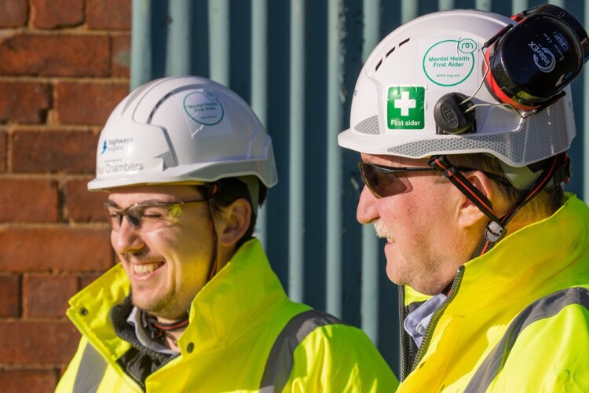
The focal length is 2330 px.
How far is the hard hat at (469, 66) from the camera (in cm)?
281.9
